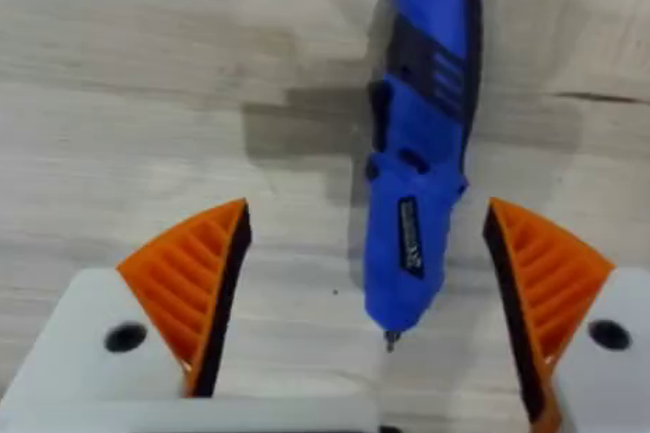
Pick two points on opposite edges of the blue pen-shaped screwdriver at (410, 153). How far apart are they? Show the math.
True size ≈ 4.9 cm
Endpoints: (371, 149), (464, 160)
Size in the image = √((464 - 371)² + (160 - 149)²) = 94 px
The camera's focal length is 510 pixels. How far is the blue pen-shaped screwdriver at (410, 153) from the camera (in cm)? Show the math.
Depth = focal length × true size / size in the image = 510 × 4.9 / 94 = 26.6 cm
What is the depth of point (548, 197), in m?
0.319
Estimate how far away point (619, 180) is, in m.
0.316
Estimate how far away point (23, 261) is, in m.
0.323
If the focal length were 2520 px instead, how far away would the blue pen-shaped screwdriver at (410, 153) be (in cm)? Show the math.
Depth = focal length × true size / size in the image = 2520 × 4.9 / 94 = 131.4 cm
